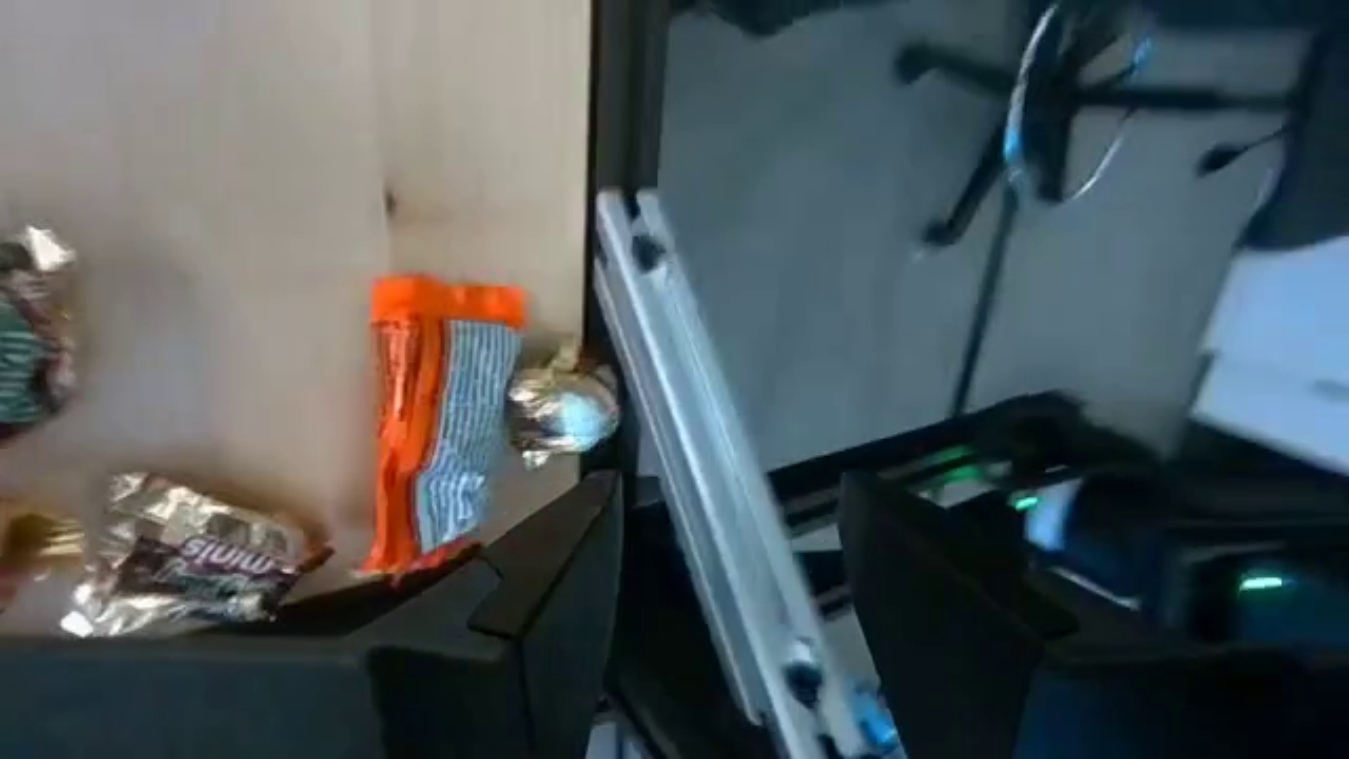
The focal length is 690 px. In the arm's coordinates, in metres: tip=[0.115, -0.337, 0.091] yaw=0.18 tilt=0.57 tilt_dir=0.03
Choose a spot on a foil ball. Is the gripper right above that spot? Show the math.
Foil ball: pixel (561, 405)
Going straight down, the gripper lands at: (521, 328)
Offset right in the picture: about 0.007 m
Offset up in the picture: about -0.023 m
Picture right, in the arm's axes = (cos(yaw), sin(yaw)) = (cos(0.18), sin(0.18)) = (0.984, 0.179)
Picture up, in the arm's axes = (-sin(yaw), cos(yaw)) = (-0.179, 0.984)
Move = offset right * picture right + offset up * picture up = 0.007 * (0.984, 0.179) + (-0.023) * (-0.179, 0.984) = (0.011, -0.021) m
Goal = tip + move = (0.115, -0.337) + (0.011, -0.021) = (0.126, -0.358) m
Length of the move = sqrt(0.011^2 + (-0.021)^2) = 0.024 m
Lined up (within 0.02 m)? 0.024 >= 0.02, so no
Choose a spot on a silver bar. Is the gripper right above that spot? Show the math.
Silver bar: pixel (190, 553)
Going straight down, the gripper lands at: (521, 328)
Offset right in the picture: about -0.086 m
Offset up in the picture: about -0.038 m
Picture right, in the arm's axes = (cos(yaw), sin(yaw)) = (cos(0.18), sin(0.18)) = (0.984, 0.179)
Picture up, in the arm's axes = (-sin(yaw), cos(yaw)) = (-0.179, 0.984)
Move = offset right * picture right + offset up * picture up = -0.086 * (0.984, 0.179) + (-0.038) * (-0.179, 0.984) = (-0.078, -0.053) m
Goal = tip + move = (0.115, -0.337) + (-0.078, -0.053) = (0.037, -0.390) m
Length of the move = sqrt((-0.078)^2 + (-0.053)^2) = 0.094 m
Lined up (within 0.02 m)? 0.094 >= 0.02, so no
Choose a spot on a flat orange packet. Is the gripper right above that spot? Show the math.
Flat orange packet: pixel (439, 422)
Going straight down, the gripper lands at: (521, 328)
Offset right in the picture: about -0.027 m
Offset up in the picture: about -0.018 m
Picture right, in the arm's axes = (cos(yaw), sin(yaw)) = (cos(0.18), sin(0.18)) = (0.984, 0.179)
Picture up, in the arm's axes = (-sin(yaw), cos(yaw)) = (-0.179, 0.984)
Move = offset right * picture right + offset up * picture up = -0.027 * (0.984, 0.179) + (-0.018) * (-0.179, 0.984) = (-0.023, -0.023) m
Goal = tip + move = (0.115, -0.337) + (-0.023, -0.023) = (0.092, -0.360) m
Length of the move = sqrt((-0.023)^2 + (-0.023)^2) = 0.033 m
Lined up (within 0.02 m)? 0.033 >= 0.02, so no
